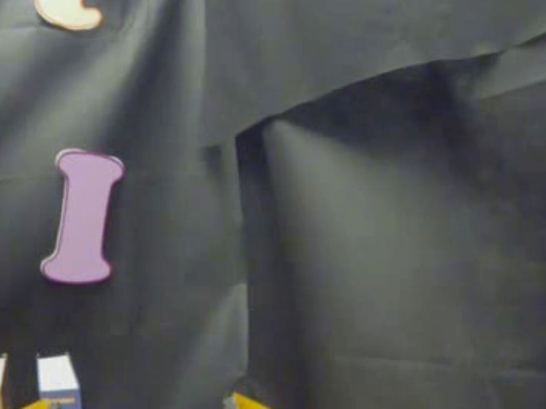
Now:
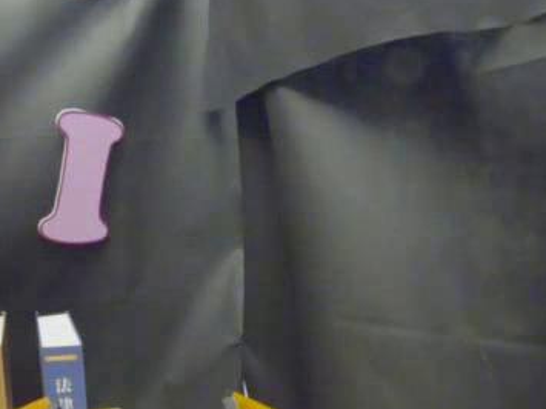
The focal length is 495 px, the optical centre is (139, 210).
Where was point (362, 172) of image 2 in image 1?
[360, 205]
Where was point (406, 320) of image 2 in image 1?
[409, 352]
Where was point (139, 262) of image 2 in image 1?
[142, 300]
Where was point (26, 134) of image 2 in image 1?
[27, 175]
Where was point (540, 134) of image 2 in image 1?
[537, 160]
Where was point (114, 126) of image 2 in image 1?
[114, 165]
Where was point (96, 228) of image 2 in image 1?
[98, 267]
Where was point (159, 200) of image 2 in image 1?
[161, 236]
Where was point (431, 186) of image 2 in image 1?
[430, 217]
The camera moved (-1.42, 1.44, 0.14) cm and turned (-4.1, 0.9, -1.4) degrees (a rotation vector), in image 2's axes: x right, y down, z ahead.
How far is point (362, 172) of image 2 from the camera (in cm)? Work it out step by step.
In image 1: (360, 205)
Lens distortion: too large to triangulate
Depth: about 67.8 cm
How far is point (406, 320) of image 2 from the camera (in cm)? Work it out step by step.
In image 1: (409, 352)
Lens distortion: too large to triangulate
Depth: about 58.8 cm
